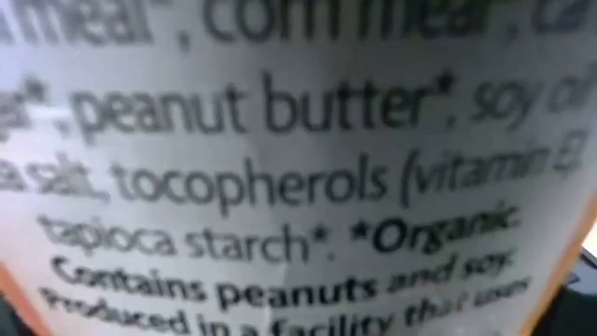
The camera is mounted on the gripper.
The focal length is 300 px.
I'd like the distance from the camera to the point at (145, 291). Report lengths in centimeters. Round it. Maybe 4 centimeters.
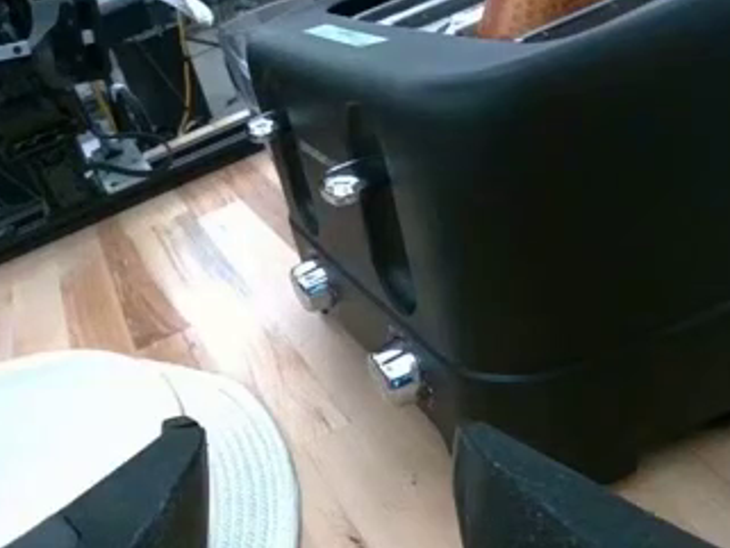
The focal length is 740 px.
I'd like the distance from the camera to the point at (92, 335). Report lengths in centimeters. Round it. Maybe 53 centimeters.
